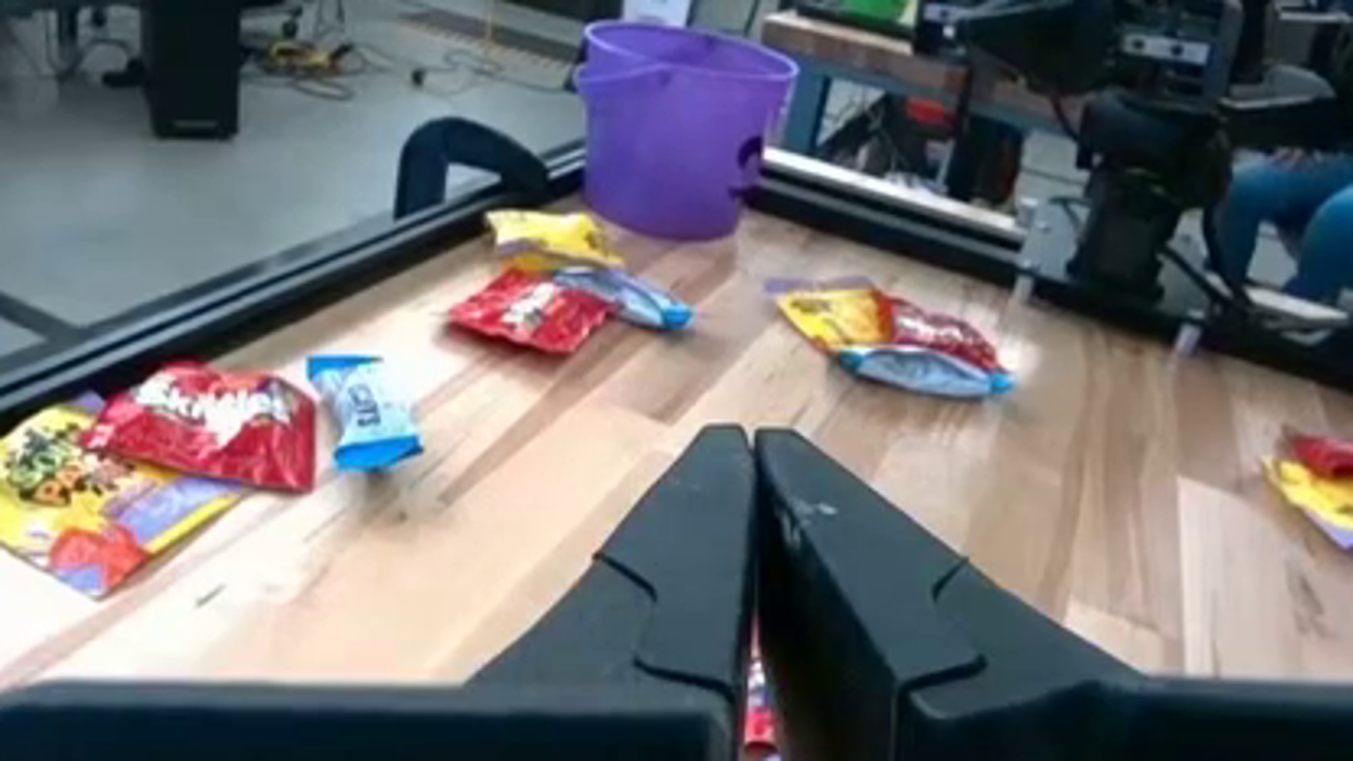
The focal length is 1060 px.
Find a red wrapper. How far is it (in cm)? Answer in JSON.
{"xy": [206, 421], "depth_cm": 39.4}
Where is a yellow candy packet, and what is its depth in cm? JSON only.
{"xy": [544, 239], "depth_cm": 60.4}
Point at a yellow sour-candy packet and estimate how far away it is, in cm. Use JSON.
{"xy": [834, 310], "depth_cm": 61.8}
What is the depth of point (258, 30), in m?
4.300
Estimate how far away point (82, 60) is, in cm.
378.1
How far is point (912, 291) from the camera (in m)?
0.690
